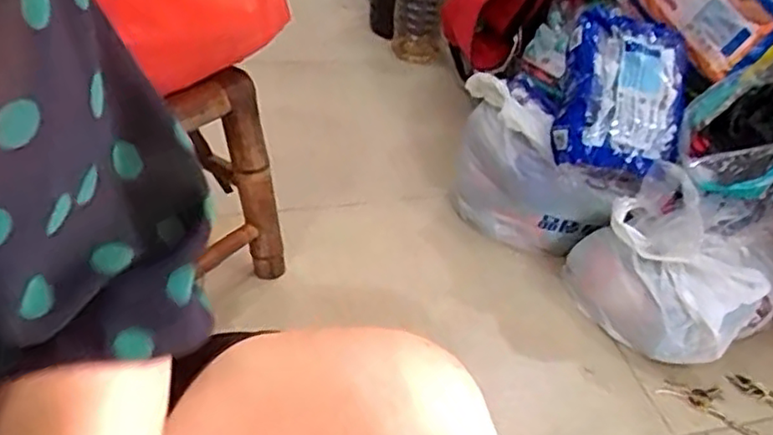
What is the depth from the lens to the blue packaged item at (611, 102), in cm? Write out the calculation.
Opposite edges: (635, 18), (604, 171)
Real size across the line of sight ≈ 23.1 cm
Size in pixels = √((635 − 604)² + (171 − 18)²) = 156 px
Focal length ≈ 650 px
Depth = focal length × real size / size in pixels = 650 × 23.1 / 156 = 96.3 cm
